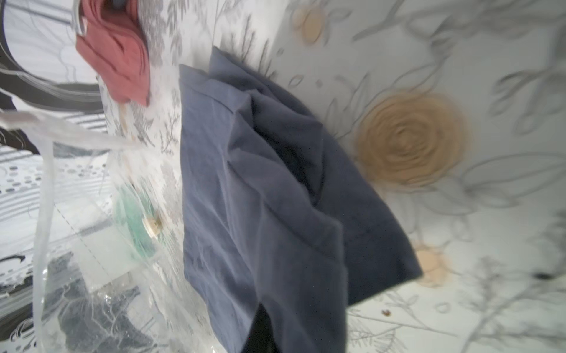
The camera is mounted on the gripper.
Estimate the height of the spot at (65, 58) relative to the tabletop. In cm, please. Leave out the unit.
3.2
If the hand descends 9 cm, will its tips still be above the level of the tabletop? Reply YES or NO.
NO
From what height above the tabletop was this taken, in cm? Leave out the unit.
9.8
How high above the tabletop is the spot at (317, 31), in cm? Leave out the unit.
0.0
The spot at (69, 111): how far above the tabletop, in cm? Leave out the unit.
4.8
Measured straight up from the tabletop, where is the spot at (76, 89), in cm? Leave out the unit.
2.8
